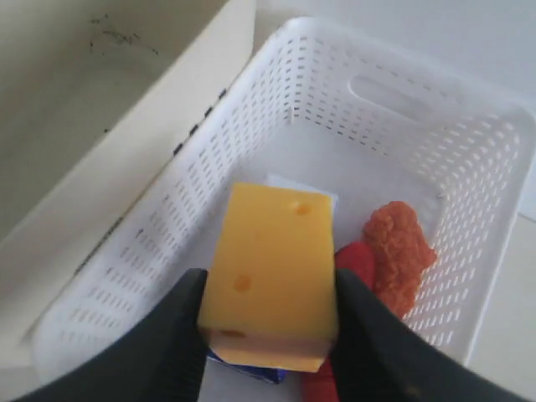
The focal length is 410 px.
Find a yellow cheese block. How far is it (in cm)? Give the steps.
Location: (273, 251)
Edge pixels: (262, 366), (283, 188)
Apparent span = sqrt((283 - 262)**2 + (366 - 188)**2) = 179 px
Physical span ~ 5.3 cm
Distance from the camera = focal length * physical span / apparent span = 410 * 5.3 / 179 = 12.1 cm
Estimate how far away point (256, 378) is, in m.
0.222
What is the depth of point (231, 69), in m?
0.202
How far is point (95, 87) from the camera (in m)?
0.315
